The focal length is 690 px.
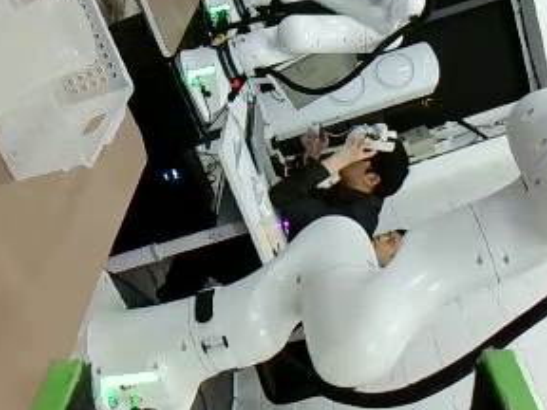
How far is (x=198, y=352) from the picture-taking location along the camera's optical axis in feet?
2.793

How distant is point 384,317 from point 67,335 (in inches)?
14.19

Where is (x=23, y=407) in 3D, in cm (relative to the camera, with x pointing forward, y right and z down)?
(48.2, -18.8, 15.3)

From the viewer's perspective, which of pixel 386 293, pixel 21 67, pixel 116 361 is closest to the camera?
pixel 21 67

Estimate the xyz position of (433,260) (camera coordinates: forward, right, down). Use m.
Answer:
(0.783, 0.186, 0.066)

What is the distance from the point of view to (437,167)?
4898 mm

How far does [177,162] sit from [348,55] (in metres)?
1.057

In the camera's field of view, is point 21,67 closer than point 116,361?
Yes

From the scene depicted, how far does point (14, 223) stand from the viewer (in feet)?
1.824

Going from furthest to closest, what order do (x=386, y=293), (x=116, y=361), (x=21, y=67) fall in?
(x=116, y=361) > (x=386, y=293) > (x=21, y=67)

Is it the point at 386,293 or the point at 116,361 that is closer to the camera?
the point at 386,293

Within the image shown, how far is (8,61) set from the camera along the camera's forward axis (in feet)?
1.165

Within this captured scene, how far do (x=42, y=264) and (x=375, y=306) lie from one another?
37.6 cm

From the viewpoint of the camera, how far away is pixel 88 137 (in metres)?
0.616

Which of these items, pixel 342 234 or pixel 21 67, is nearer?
pixel 21 67

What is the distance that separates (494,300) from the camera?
142.29 inches

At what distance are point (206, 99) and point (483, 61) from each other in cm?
346.1

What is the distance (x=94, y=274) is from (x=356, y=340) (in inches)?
11.77

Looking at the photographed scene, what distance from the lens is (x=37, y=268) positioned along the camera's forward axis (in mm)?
573

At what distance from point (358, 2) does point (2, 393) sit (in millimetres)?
364

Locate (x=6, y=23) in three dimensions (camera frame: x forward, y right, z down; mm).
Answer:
(347, -146, -98)

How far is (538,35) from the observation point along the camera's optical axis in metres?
4.384

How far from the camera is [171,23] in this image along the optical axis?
1.892m
